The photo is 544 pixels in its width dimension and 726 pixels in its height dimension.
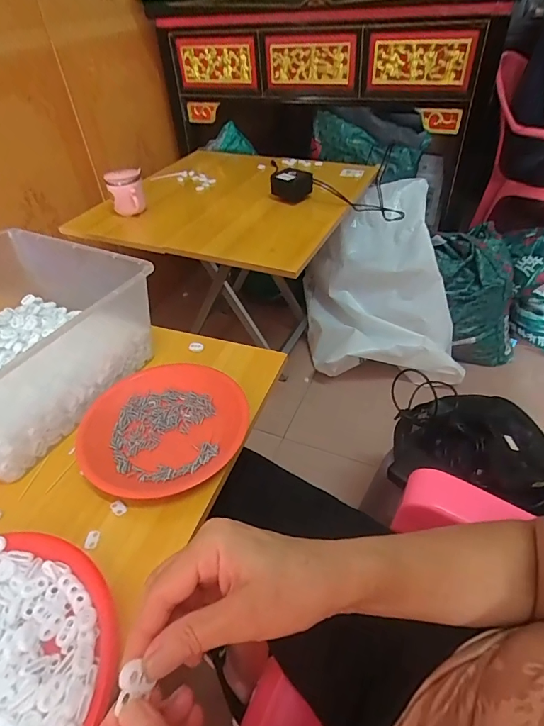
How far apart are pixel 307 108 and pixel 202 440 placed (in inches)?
41.18

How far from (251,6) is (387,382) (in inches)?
39.57

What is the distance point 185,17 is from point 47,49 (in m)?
0.373

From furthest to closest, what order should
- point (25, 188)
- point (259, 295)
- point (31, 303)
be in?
point (259, 295) → point (25, 188) → point (31, 303)

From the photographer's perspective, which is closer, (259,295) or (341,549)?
(341,549)

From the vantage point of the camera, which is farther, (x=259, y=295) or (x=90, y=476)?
(x=259, y=295)

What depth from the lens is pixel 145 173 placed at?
130.1 centimetres

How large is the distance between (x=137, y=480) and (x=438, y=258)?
0.943 metres

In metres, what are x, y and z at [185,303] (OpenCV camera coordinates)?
(-0.241, -0.166, 1.168)

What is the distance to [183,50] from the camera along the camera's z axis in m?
1.128

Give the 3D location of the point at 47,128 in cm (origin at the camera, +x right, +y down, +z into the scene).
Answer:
(-51.1, -53.2, 95.5)

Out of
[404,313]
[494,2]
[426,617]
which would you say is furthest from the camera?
[404,313]

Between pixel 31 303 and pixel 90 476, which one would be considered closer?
pixel 90 476

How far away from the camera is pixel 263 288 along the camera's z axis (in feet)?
4.167

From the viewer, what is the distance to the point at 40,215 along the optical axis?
100.1cm

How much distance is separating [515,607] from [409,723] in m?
0.115

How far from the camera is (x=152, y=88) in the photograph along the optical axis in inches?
46.75

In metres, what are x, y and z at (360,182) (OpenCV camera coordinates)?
(0.230, -0.469, 1.095)

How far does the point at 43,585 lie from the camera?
0.372 m

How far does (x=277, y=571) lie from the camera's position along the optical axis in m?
0.240

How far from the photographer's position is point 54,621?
354 mm

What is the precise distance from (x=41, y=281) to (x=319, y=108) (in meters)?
0.889

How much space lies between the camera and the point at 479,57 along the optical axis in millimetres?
829
